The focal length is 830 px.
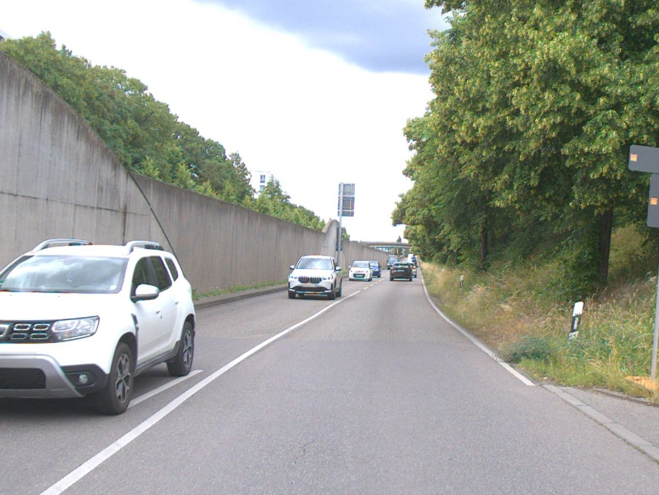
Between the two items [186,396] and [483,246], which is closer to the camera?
[186,396]

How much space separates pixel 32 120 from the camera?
16.0 metres

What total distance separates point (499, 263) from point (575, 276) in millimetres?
18116

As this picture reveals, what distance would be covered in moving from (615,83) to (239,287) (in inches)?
839

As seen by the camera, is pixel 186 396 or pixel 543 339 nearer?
pixel 186 396

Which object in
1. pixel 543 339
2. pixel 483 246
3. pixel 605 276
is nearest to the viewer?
pixel 543 339

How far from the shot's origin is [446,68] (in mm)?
19389

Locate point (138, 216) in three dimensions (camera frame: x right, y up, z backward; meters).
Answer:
(-5.01, 0.77, -22.12)

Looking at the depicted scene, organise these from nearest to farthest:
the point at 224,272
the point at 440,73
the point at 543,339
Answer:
the point at 543,339 → the point at 440,73 → the point at 224,272

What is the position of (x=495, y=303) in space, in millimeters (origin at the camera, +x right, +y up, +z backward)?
(4666, -1496, -22991)

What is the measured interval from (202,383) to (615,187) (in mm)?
8536

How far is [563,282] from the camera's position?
61.8 ft

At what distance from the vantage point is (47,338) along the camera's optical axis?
817 centimetres

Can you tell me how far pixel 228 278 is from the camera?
3248 cm

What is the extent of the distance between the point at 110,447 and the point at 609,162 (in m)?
10.1

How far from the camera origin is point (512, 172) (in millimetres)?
16812

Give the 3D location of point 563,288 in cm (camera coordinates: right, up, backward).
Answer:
(538, -90, -1866)

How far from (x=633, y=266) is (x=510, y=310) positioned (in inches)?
122

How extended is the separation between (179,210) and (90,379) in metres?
17.7

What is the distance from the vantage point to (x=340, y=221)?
74.1 meters

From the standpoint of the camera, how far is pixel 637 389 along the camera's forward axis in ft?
31.8

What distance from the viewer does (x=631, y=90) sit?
14.0m

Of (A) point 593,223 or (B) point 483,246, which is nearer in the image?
(A) point 593,223
